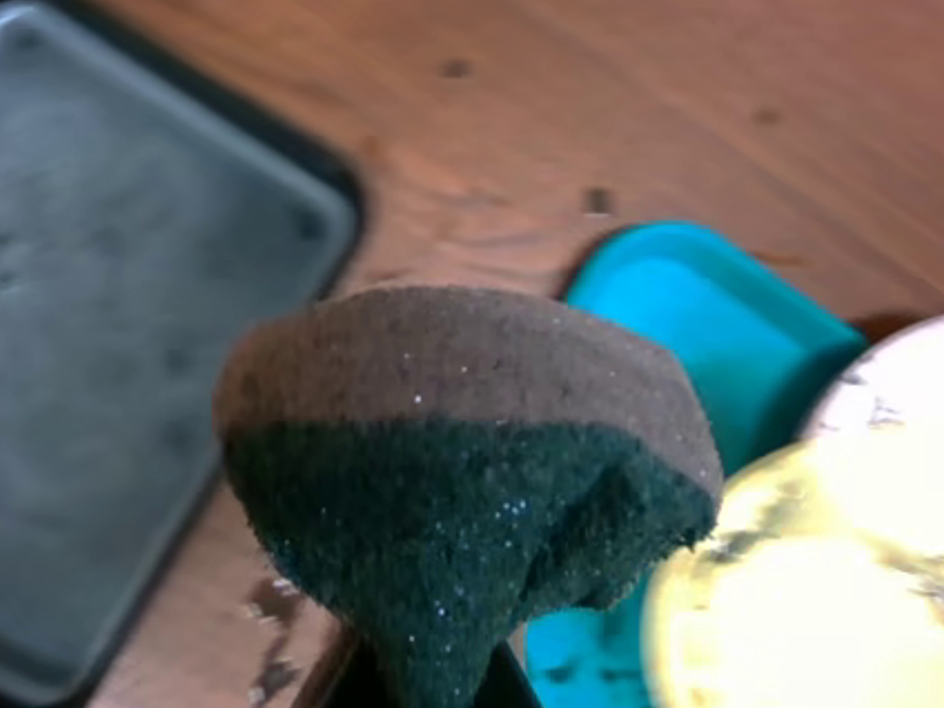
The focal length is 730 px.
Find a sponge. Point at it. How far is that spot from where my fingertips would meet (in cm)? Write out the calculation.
Where the fingertips would meet: pixel (420, 653), depth ≈ 9.5 cm
Sponge: pixel (473, 453), depth ≈ 6.5 cm
Ahead = object depth - fingertip depth = 6.5 - 9.5 = -3.0 cm
Right of the fingertips ≈ 0.5 cm
Down from the fingertips ≈ -2.9 cm
Straight-line distance = sqrt(ahead^2 + right^2 + down^2) = sqrt((-3.0)^2 + 0.5^2 + (-2.9)^2) = 4.2 cm
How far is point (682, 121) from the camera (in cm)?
34.6
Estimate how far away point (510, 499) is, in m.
0.07
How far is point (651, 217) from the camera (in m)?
0.34
